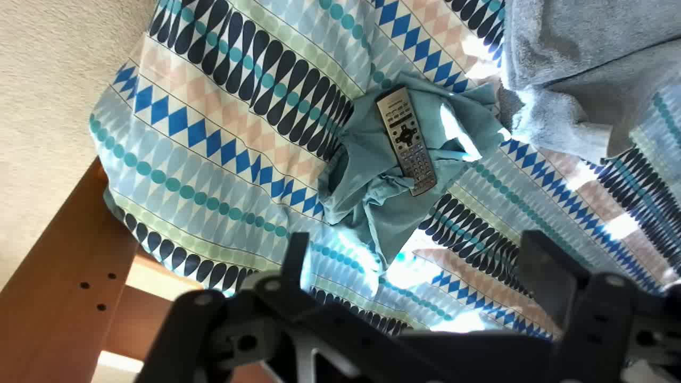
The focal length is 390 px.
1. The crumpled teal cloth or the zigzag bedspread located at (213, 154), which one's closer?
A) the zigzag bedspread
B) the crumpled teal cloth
A
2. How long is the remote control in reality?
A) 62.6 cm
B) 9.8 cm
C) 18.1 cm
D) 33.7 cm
C
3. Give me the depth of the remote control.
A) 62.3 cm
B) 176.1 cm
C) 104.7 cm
A
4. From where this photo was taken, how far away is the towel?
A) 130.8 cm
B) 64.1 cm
B
